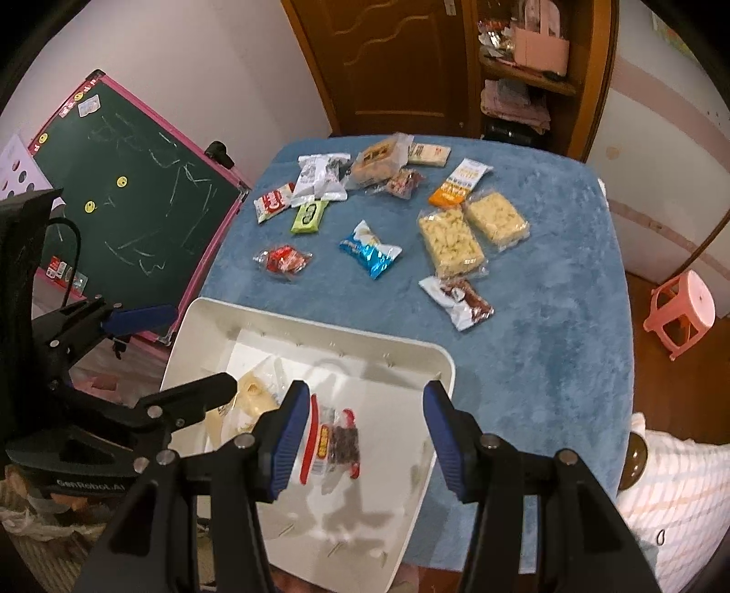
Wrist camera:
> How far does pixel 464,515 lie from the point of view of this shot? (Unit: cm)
22.7 centimeters
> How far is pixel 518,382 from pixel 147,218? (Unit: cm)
81.9 centimeters
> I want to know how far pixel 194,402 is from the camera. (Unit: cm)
10.5 centimeters
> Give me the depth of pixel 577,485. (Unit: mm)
54 millimeters
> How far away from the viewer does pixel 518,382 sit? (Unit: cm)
26.9 centimeters
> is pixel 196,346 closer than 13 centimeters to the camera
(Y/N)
N
